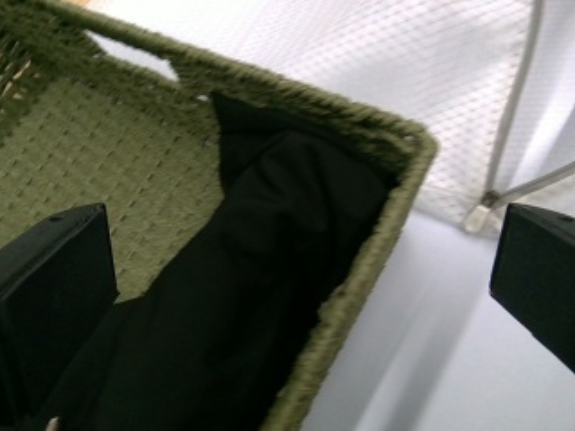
**Question:** So how far away from us is the black garment @ [254, 270] in this picture in mm? Roughly is fine.
**Answer:** 174

**Question:** Say the depth of the surface at [88, 214]. I need it in mm. Roughly is fine.
**Answer:** 81

**Question:** The surface at [150, 322] or the surface at [475, 290], which one's closer?
**Answer:** surface at [150, 322]

**Question:** Report the point-to-point distance between the black garment @ [254, 270] and the surface at [283, 297]. I need it in mm. Roughly is fine.
**Answer:** 21

**Question:** Please tell me the depth of the surface at [270, 65] as seen from the camera. I need it in mm. Roughly is fine.
**Answer:** 325

